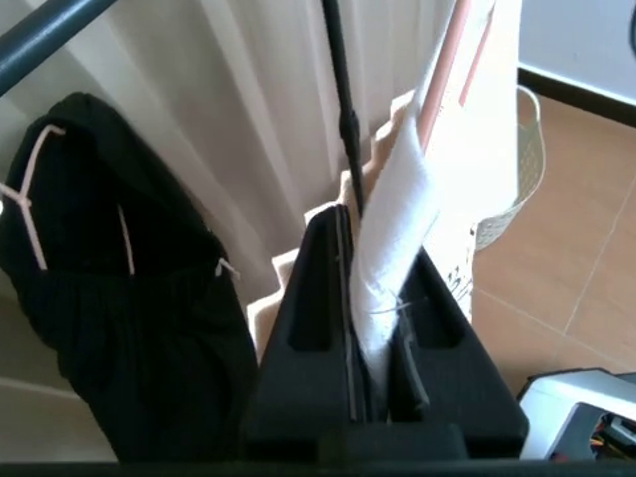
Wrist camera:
Relative to the camera, pixel (x=579, y=353) sits at a depth of 1.20 metres.
Of pixel (x=316, y=160) and pixel (x=562, y=183), the one farther from the camera is pixel (x=562, y=183).
Of the pair pixel (x=618, y=370) and pixel (x=600, y=138), the one farther out is pixel (x=600, y=138).
From the lens, pixel (x=603, y=253) is about 1.32 metres away.
The 3D distance between pixel (x=618, y=370) and pixel (x=603, y=253) comes to 0.36 metres.
The z-distance from the camera to pixel (x=581, y=100) is 1.49 metres.
